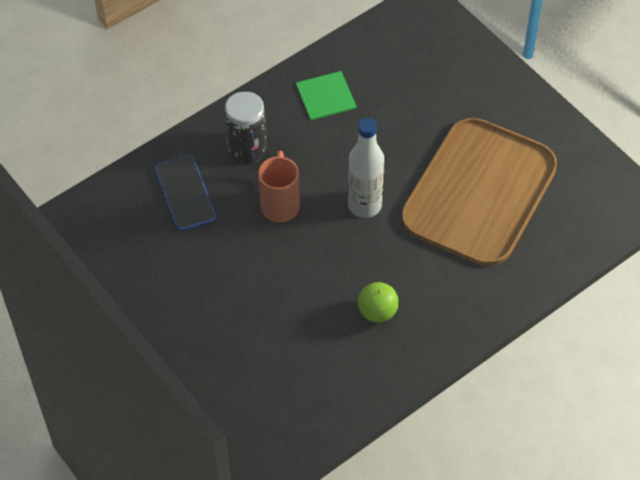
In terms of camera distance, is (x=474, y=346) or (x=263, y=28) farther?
(x=263, y=28)

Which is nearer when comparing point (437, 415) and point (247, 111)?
point (247, 111)

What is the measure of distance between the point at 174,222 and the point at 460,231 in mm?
508

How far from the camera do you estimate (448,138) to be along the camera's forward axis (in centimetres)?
286.0

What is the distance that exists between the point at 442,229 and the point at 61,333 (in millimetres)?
688

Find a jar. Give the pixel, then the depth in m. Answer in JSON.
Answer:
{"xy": [245, 127], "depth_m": 2.744}

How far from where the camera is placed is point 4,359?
11.808 ft

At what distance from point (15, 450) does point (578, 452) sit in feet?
4.12

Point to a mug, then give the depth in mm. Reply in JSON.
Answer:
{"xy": [279, 188], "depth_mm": 2682}

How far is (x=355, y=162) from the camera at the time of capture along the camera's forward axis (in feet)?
8.70

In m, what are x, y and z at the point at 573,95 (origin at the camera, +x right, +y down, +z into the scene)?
(0.655, -0.373, 4.019)

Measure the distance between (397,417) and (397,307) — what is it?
0.19 metres

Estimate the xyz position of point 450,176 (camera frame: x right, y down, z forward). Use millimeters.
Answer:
(236, -115, 2816)

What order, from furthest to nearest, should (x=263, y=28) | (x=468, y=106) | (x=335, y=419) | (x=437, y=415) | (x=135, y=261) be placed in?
1. (x=263, y=28)
2. (x=437, y=415)
3. (x=468, y=106)
4. (x=135, y=261)
5. (x=335, y=419)

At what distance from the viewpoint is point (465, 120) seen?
113.10 inches

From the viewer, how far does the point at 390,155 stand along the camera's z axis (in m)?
2.85

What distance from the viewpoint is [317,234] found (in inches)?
108.32

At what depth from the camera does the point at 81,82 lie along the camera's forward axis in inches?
159.40

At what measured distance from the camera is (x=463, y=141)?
285.9 centimetres
